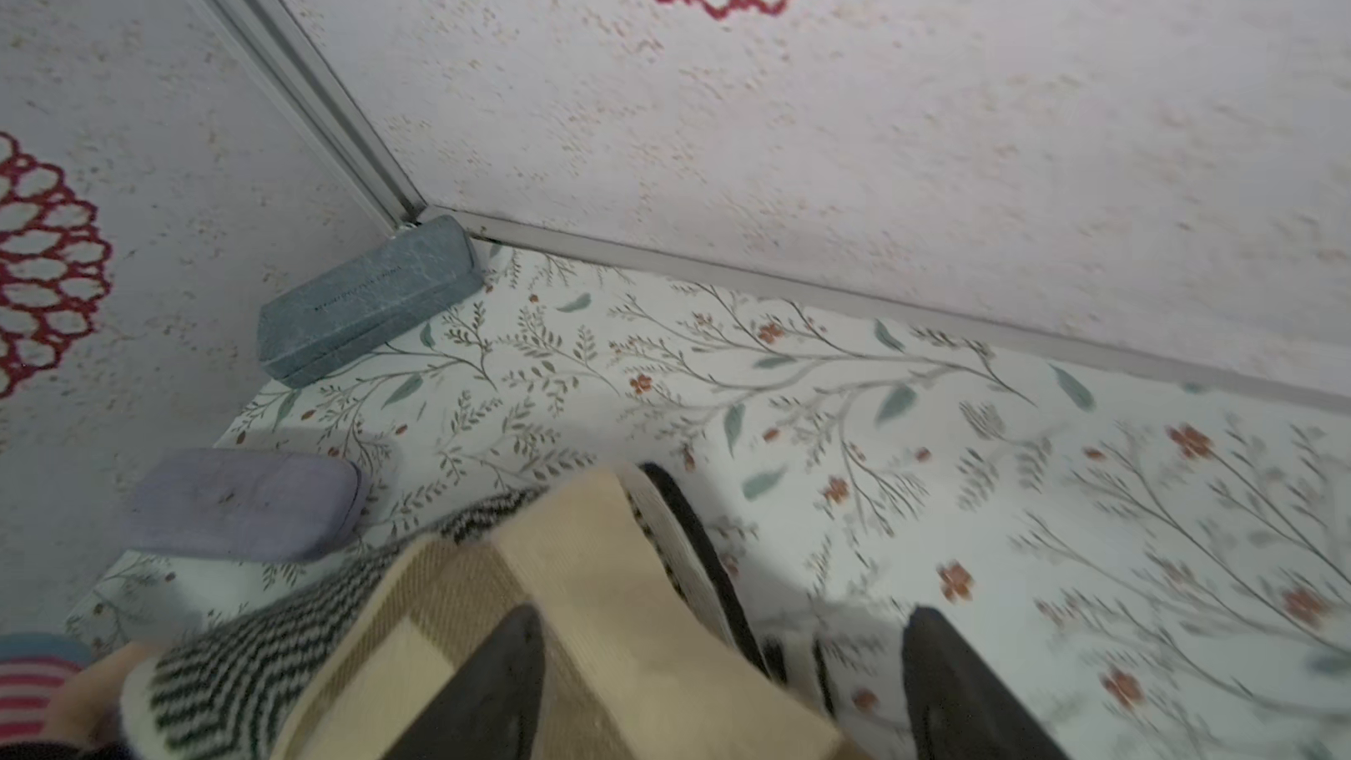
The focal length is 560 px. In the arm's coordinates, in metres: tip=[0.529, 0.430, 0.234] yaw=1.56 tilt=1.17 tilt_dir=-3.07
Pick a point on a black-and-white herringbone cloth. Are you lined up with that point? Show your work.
Black-and-white herringbone cloth: at (206, 706)
Where the gripper would land if lowered straight down: (809, 748)
Offset right in the image ≈ -0.254 m
Offset up in the image ≈ 0.014 m
Image right, in the arm's axes = (cos(yaw), sin(yaw)) = (cos(1.56), sin(1.56)) = (0.011, 1.000)
Image up, in the arm's axes = (-sin(yaw), cos(yaw)) = (-1.000, 0.011)
Move = offset right * image right + offset up * image up = -0.254 * (0.011, 1.000) + 0.014 * (-1.000, 0.011) = (-0.017, -0.254) m
Target = tip + move = (0.529, 0.430) + (-0.017, -0.254) = (0.512, 0.176) m
Length of the move = sqrt((-0.017)^2 + (-0.254)^2) = 0.255 m
Lined up (within 0.02 m)? 0.255 >= 0.02, so no
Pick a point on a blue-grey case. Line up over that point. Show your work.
Blue-grey case: at (390, 289)
Where the gripper would land if lowered straight down: (809, 748)
Offset right in the image ≈ -0.300 m
Offset up in the image ≈ 0.277 m
Image right, in the arm's axes = (cos(yaw), sin(yaw)) = (cos(1.56), sin(1.56)) = (0.011, 1.000)
Image up, in the arm's axes = (-sin(yaw), cos(yaw)) = (-1.000, 0.011)
Move = offset right * image right + offset up * image up = -0.300 * (0.011, 1.000) + 0.277 * (-1.000, 0.011) = (-0.280, -0.297) m
Target = tip + move = (0.529, 0.430) + (-0.280, -0.297) = (0.249, 0.133) m
Length of the move = sqrt((-0.280)^2 + (-0.297)^2) = 0.408 m
Lined up already (within 0.02 m)? 0.408 >= 0.02, so no
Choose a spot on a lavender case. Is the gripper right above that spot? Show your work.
Lavender case: at (217, 505)
Where the gripper would land if lowered straight down: (809, 748)
Offset right in the image ≈ -0.349 m
Offset up in the image ≈ 0.117 m
Image right, in the arm's axes = (cos(yaw), sin(yaw)) = (cos(1.56), sin(1.56)) = (0.011, 1.000)
Image up, in the arm's axes = (-sin(yaw), cos(yaw)) = (-1.000, 0.011)
Move = offset right * image right + offset up * image up = -0.349 * (0.011, 1.000) + 0.117 * (-1.000, 0.011) = (-0.121, -0.348) m
Target = tip + move = (0.529, 0.430) + (-0.121, -0.348) = (0.408, 0.082) m
Length of the move = sqrt((-0.121)^2 + (-0.348)^2) = 0.368 m
Lined up (within 0.02 m)? 0.368 >= 0.02, so no
